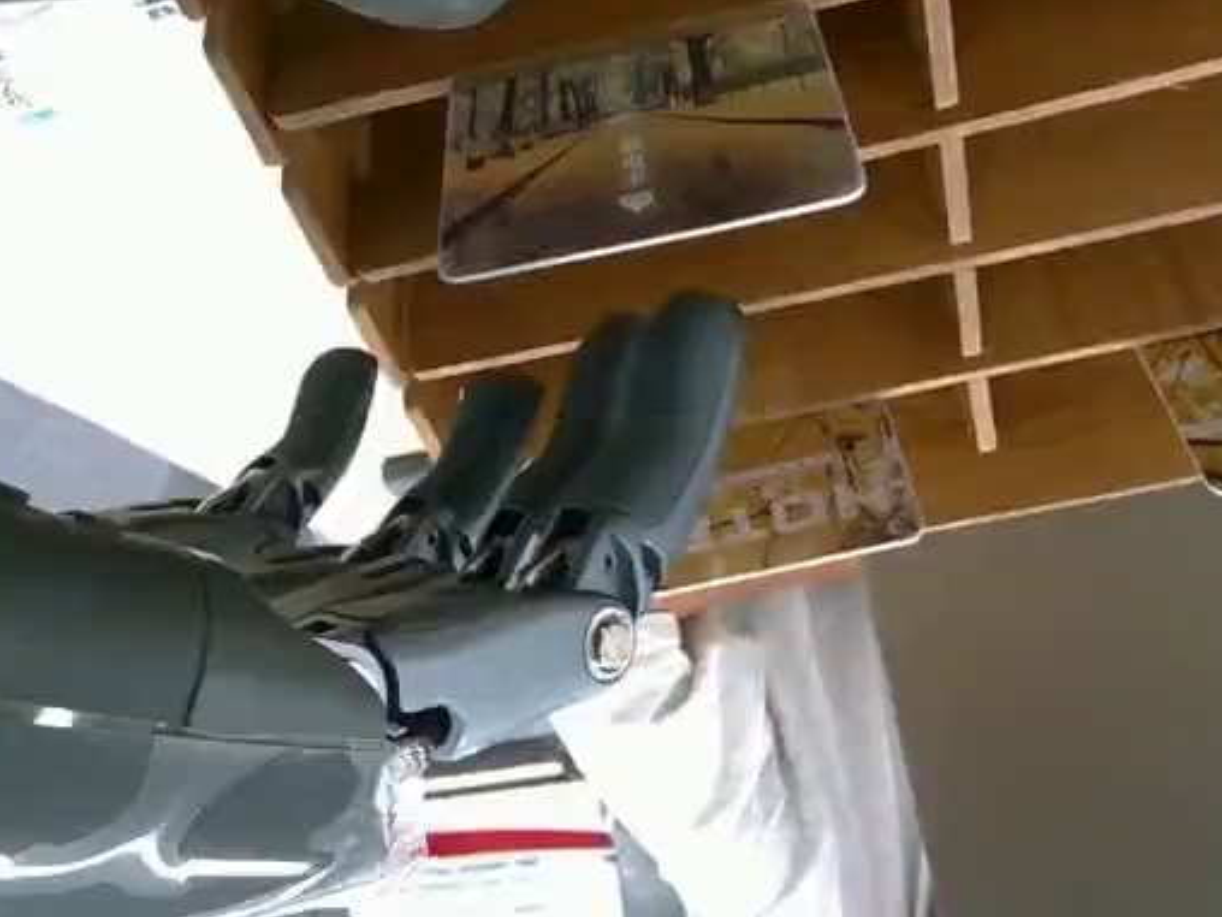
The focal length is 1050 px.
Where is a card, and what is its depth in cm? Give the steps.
Pixel: (645, 138)
Edge pixels: (442, 183), (842, 98)
Size in pixels = sqrt((842 - 442)^2 + (183 - 98)^2) = 409 px
Real size ≈ 5.3 cm
Depth = focal length * real size / size in pixels = 1050 * 5.3 / 409 = 13.6 cm
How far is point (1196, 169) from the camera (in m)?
0.16
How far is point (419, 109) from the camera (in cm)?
19.0
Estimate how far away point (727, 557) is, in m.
0.18
